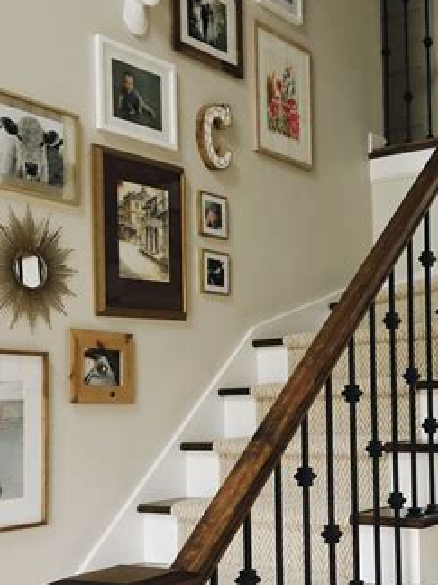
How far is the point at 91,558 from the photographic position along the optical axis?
2.91m

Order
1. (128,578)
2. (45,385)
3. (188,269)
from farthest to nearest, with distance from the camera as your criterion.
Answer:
(188,269) > (45,385) > (128,578)

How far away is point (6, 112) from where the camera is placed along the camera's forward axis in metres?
2.82

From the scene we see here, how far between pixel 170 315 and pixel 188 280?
0.58ft

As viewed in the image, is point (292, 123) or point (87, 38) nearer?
point (87, 38)

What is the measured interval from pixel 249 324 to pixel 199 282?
358 millimetres

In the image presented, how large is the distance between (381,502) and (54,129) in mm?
1539

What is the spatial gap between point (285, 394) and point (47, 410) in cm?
106

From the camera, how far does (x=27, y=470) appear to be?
2721mm

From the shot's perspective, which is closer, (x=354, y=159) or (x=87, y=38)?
(x=87, y=38)

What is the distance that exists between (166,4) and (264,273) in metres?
1.08

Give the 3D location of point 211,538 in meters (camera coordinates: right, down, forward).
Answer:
(-0.01, 0.46, 1.69)

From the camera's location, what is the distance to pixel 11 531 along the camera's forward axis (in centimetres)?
266

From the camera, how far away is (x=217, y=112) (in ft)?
11.7

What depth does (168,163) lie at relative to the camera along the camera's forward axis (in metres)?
3.37

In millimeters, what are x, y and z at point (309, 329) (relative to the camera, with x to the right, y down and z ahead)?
(395, 162, 4005)

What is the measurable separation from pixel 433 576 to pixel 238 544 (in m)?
0.63

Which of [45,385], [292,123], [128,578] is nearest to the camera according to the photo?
[128,578]

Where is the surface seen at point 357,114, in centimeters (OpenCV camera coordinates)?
(67, -85, 449)

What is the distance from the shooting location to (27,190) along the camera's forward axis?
284 centimetres

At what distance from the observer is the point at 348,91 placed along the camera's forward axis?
4440mm

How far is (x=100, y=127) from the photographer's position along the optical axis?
3.11m

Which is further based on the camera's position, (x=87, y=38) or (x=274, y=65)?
(x=274, y=65)
